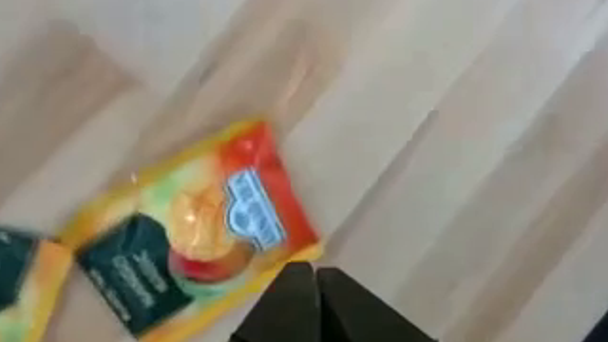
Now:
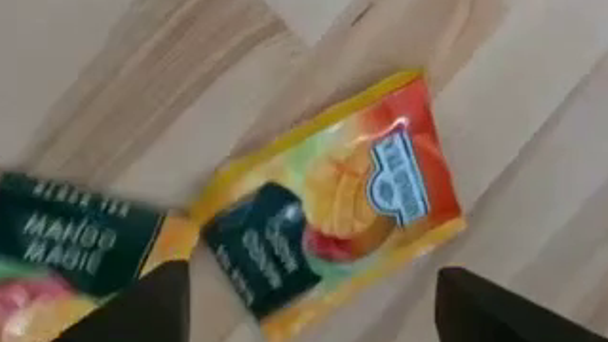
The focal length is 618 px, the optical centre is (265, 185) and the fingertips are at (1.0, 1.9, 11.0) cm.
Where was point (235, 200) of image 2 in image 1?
[104, 228]
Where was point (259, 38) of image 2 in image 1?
[117, 92]
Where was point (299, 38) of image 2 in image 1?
[153, 92]
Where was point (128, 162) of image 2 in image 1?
[6, 194]
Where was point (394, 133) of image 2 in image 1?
[243, 170]
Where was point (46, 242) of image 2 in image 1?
out of view
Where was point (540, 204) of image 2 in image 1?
[399, 234]
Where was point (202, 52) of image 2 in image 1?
[66, 103]
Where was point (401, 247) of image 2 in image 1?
[265, 270]
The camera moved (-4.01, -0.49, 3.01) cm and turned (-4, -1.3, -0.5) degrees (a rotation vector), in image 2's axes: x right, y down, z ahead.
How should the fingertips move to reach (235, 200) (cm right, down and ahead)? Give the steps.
Same point in image 1: (104, 228)
Lens distortion: small
With the camera's turn undone = (104, 228) rotated by (4, 1.3, 0.5) degrees = (119, 183)
Parallax in x = 119 − 235 = -116 px
Pixels from centre = 119 − 265 = -146 px
Depth = (focal length × move right − pixels from centre × move ahead) ÷ parallax = (618 × (-4.01) − (-146) × 3.01) ÷ (-116) = (-2478.18 − (-439.46)) ÷ (-116) = -2038.72 ÷ (-116) = 17.6 cm
Right of the camera = (x − centre x) × depth ÷ focal length = (235 − 265) × 17.6 ÷ 618 = -0.9 cm
Down from the camera = (y − centre y) × depth ÷ focal length = (200 − 185) × 17.6 ÷ 618 = 0.4 cm
From the fingertips = (right, down, depth) − fingertips = (-0.9, 0.4, 17.6) − (1.0, 1.9, 11.0) = (-1.9, -1.5, 6.6) cm
Between the fingers? no
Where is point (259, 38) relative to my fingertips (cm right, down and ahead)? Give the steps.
Same point in image 1: (117, 92)
Lens distortion: small
With the camera's turn undone = (117, 92) rotated by (4, 1.3, 0.5) degrees = (131, 47)
Parallax in x = 131 − 259 = -128 px
Pixels from centre = 131 − 265 = -134 px
Depth = (focal length × move right − pixels from centre × move ahead) ÷ parallax = (618 × (-4.01) − (-134) × 3.01) ÷ (-128) = (-2478.18 − (-403.34)) ÷ (-128) = -2074.84 ÷ (-128) = 16.2 cm
Right of the camera = (x − centre x) × depth ÷ focal length = (259 − 265) × 16.2 ÷ 618 = -0.2 cm
Down from the camera = (y − centre y) × depth ÷ focal length = (38 − 185) × 16.2 ÷ 618 = -3.9 cm
From the fingertips = (right, down, depth) − fingertips = (-0.2, -3.9, 16.2) − (1.0, 1.9, 11.0) = (-1.2, -5.8, 5.2) cm
Between the fingers? no
